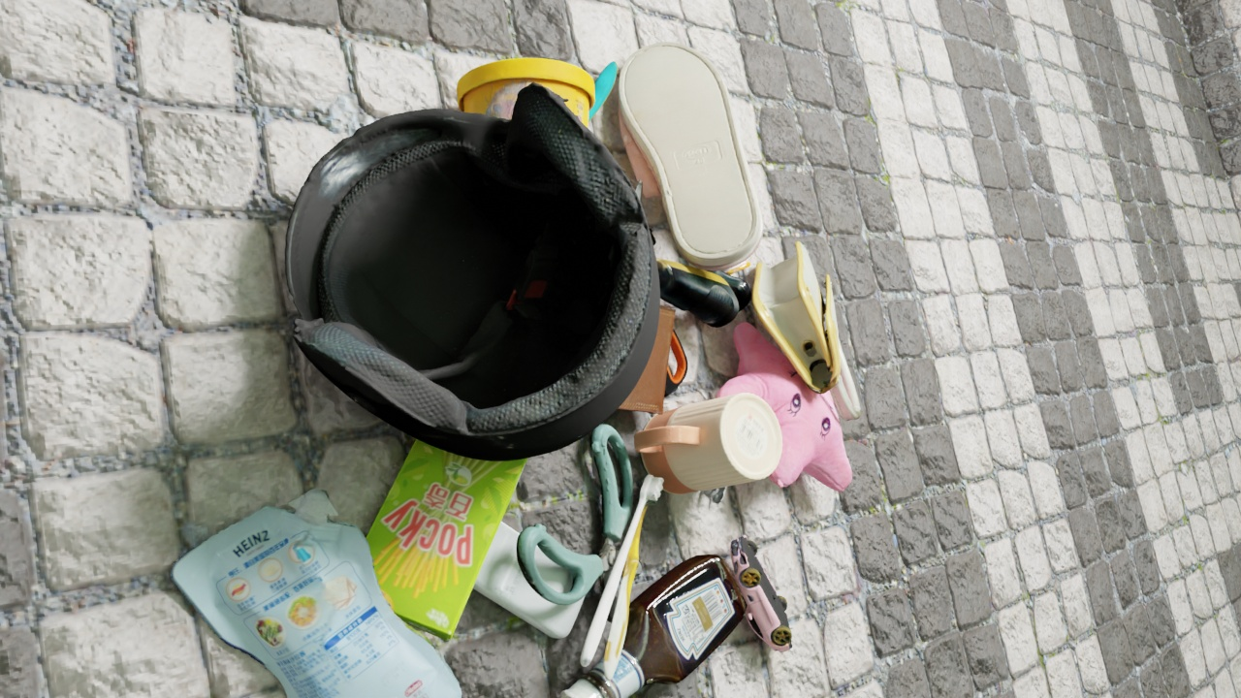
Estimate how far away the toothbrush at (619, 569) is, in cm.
74.8
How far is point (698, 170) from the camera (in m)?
0.842
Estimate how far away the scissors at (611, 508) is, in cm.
74.2
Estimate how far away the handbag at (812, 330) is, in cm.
93.4
